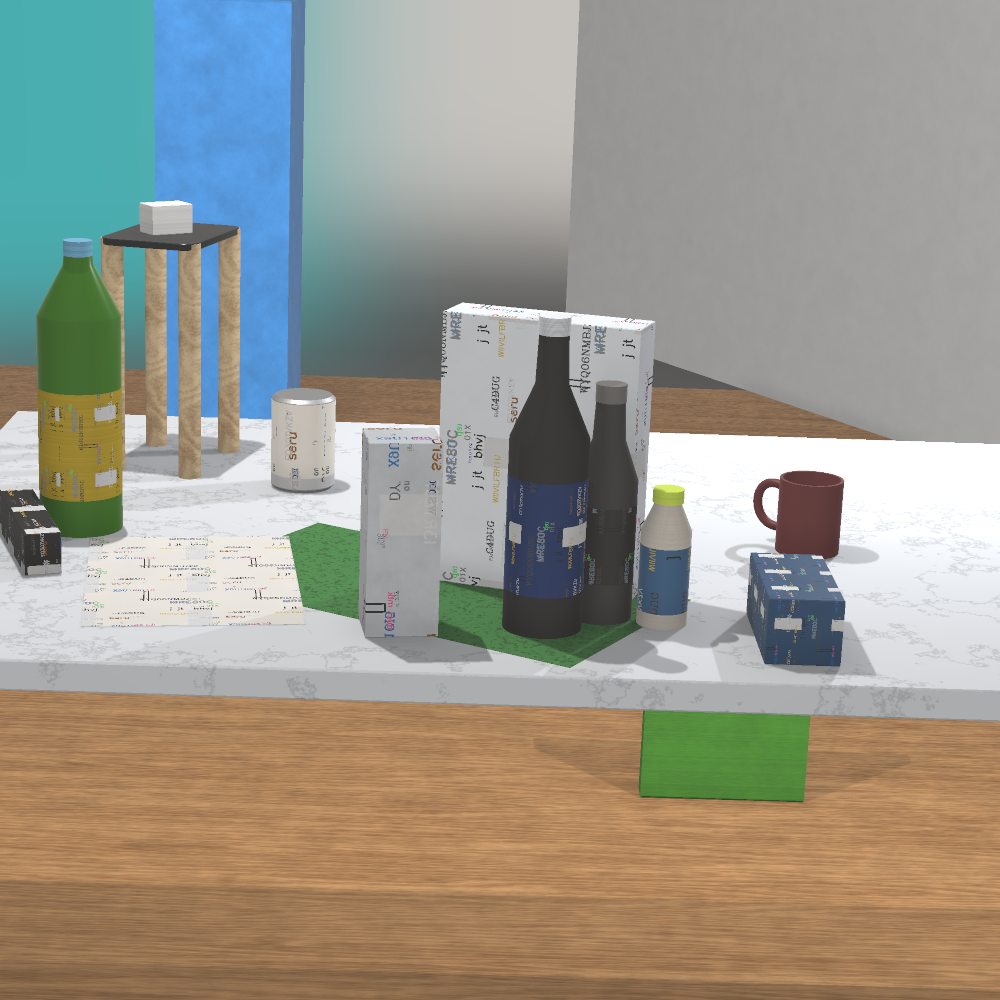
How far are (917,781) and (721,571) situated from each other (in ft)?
5.155

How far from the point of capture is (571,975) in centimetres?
300.2

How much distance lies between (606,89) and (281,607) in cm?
537.8

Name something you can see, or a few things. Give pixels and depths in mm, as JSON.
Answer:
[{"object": "bottle", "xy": [547, 498], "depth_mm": 2017}]

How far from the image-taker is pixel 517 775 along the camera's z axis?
3.688 metres

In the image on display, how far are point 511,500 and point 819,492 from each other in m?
0.434

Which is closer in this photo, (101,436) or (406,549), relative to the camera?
(406,549)

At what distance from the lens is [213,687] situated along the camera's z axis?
1954mm

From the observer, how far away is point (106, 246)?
2520 millimetres

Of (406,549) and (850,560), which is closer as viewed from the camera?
(406,549)

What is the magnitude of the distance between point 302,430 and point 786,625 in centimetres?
72.9

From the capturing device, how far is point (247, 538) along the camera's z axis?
7.674ft

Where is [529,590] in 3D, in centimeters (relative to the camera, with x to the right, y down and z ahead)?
(2.8, 8.5, 204.4)

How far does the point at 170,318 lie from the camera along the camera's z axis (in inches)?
175.00

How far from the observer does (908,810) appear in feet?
11.824

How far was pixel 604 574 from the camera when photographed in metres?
2.086

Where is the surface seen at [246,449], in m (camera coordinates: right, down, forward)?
(-0.315, -0.063, 2.718)

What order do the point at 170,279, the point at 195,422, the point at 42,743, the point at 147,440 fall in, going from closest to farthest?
the point at 195,422 < the point at 147,440 < the point at 42,743 < the point at 170,279
